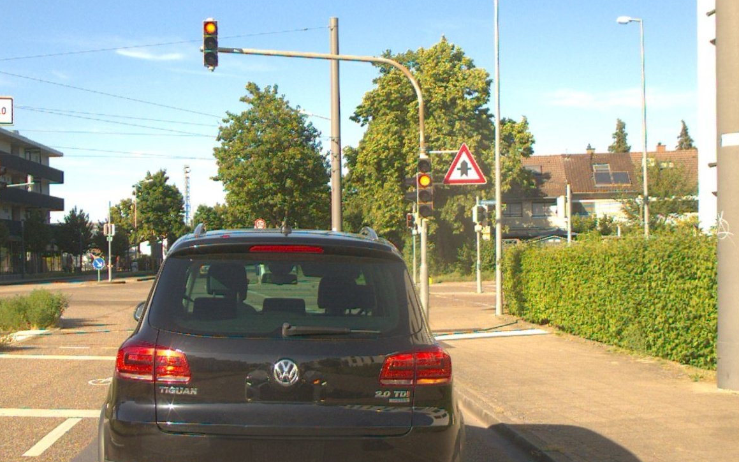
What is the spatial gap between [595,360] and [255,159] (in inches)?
2090

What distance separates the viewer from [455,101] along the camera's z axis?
5156cm

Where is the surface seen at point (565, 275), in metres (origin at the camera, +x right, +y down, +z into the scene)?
(3.53, 0.77, 18.90)

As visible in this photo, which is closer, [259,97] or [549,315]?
[549,315]

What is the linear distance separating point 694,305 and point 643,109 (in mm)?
20178

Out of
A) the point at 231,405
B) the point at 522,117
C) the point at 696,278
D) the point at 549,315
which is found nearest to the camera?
the point at 231,405

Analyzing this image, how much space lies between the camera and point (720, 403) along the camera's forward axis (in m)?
9.98

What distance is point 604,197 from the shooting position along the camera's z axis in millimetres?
73684

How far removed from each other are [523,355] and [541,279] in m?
5.47

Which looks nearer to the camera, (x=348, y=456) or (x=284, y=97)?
(x=348, y=456)

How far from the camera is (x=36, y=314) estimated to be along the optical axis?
69.3 feet

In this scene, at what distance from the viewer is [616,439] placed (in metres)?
8.28

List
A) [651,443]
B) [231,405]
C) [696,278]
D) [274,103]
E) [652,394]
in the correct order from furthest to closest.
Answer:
[274,103] → [696,278] → [652,394] → [651,443] → [231,405]

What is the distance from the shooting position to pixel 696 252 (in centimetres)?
1304

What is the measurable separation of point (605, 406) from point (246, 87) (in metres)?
60.6

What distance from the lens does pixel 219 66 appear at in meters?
19.4

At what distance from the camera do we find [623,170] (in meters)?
75.8

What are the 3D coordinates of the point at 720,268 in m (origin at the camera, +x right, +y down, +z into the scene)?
(3.90, 0.41, 11.75)

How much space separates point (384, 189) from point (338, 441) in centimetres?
4568

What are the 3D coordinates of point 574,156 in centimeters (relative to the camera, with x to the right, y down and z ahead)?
(1520, -524, 7787)

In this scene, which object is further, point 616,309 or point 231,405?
point 616,309

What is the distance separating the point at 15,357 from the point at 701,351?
9.73 meters

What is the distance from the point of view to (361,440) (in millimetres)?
4642
